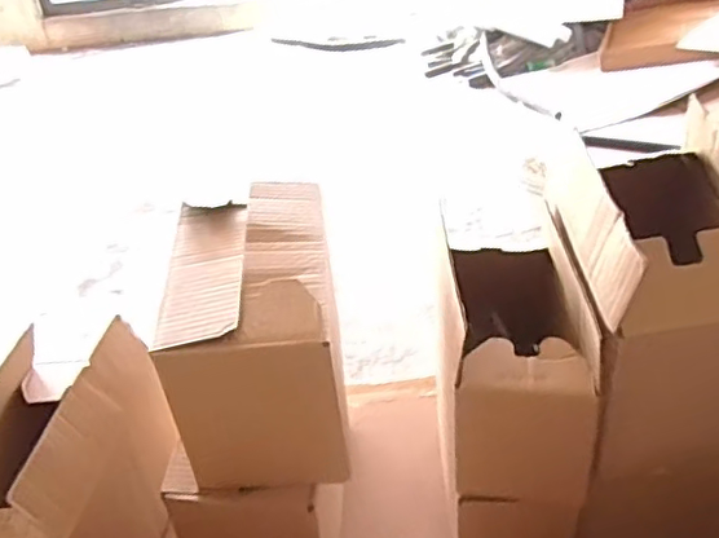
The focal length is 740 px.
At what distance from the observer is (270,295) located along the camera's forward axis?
56.7 cm

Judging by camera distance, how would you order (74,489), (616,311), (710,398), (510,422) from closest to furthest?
(616,311) < (510,422) < (74,489) < (710,398)

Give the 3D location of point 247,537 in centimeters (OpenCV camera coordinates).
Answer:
(-9.3, 22.4, 62.1)

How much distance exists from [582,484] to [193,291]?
1.147ft

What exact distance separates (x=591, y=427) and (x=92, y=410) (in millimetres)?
435

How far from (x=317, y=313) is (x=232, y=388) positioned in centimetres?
9.0

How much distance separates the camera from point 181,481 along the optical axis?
0.641 metres

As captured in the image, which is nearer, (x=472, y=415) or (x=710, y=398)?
(x=472, y=415)

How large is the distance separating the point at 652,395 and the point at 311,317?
0.390m

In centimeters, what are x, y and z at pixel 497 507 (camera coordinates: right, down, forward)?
(11.9, 20.6, 64.4)

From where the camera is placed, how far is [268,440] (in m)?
0.601

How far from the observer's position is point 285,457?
1.999 feet

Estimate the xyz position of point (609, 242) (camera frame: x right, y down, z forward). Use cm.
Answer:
(17.6, -1.9, 52.4)

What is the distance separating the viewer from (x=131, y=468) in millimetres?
733

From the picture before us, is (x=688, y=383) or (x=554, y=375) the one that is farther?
(x=688, y=383)

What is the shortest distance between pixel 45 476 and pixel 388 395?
431mm

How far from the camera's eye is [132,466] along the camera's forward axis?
73.3 cm

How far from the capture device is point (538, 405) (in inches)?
21.98

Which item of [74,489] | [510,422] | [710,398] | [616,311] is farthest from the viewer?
[710,398]

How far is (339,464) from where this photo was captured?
615mm

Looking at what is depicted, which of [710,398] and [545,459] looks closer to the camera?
[545,459]

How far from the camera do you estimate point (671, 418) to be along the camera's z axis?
0.734 m

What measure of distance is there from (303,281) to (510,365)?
0.563ft
